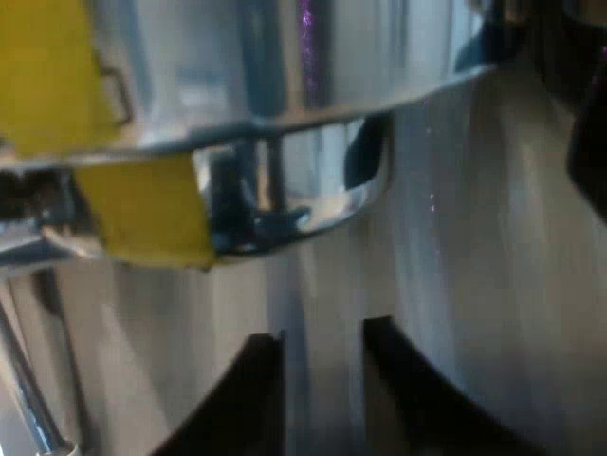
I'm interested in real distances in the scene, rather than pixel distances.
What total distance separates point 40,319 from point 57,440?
0.134ft

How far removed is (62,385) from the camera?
0.584 feet

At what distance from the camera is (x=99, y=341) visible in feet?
0.57

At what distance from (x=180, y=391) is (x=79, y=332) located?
0.117 feet

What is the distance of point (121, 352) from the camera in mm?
176

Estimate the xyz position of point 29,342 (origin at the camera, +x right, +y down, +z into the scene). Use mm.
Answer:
(-83, 31, 173)

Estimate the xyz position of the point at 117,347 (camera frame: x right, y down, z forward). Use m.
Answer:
(-0.059, 0.033, 0.175)

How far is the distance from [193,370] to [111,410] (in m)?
0.03

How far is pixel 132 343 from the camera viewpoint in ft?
0.58

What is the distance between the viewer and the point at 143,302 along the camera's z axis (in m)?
0.17

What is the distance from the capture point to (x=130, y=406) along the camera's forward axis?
0.599 feet

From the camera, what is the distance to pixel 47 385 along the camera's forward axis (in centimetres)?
17.8

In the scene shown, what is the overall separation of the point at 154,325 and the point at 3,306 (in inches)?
1.67

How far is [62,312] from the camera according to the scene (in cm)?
17.0

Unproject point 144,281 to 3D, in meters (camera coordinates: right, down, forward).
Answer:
(-0.049, 0.012, 0.169)

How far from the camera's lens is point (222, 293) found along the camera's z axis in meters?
0.17

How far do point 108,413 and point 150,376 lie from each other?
19 millimetres
